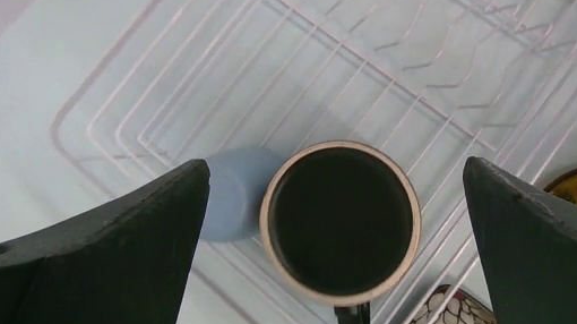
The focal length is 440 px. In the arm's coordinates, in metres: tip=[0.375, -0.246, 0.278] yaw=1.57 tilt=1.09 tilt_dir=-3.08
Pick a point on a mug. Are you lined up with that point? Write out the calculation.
Mug: at (339, 209)
Spot straight below the gripper: (364, 186)
Gap right in the image ≈ -0.016 m
Gap up in the image ≈ -0.014 m
Image right, in the arm's axes = (cos(yaw), sin(yaw)) = (cos(1.57), sin(1.57)) = (0.001, 1.000)
Image up, in the arm's axes = (-sin(yaw), cos(yaw)) = (-1.000, 0.001)
Move = gap right · image right + gap up · image up = -0.016 · (0.001, 1.000) + (-0.014) · (-1.000, 0.001) = (0.014, -0.016) m
New position = tip + move = (0.375, -0.246) + (0.014, -0.016) = (0.389, -0.262) m
Distance to move = √(0.014² + (-0.016)²) = 0.021 m
Lined up (within 0.02 m)? 0.021 ≥ 0.02, so no
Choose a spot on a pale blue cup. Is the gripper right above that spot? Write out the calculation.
Pale blue cup: at (241, 173)
Spot straight below the gripper: (364, 186)
Gap right in the image ≈ -0.084 m
Gap up in the image ≈ 0.010 m
Image right, in the arm's axes = (cos(yaw), sin(yaw)) = (cos(1.57), sin(1.57)) = (0.001, 1.000)
Image up, in the arm's axes = (-sin(yaw), cos(yaw)) = (-1.000, 0.001)
Move = gap right · image right + gap up · image up = -0.084 · (0.001, 1.000) + 0.010 · (-1.000, 0.001) = (-0.010, -0.084) m
New position = tip + move = (0.375, -0.246) + (-0.010, -0.084) = (0.365, -0.330) m
Distance to move = √((-0.010)² + (-0.084)²) = 0.085 m
Lined up (within 0.02 m)? 0.085 ≥ 0.02, so no
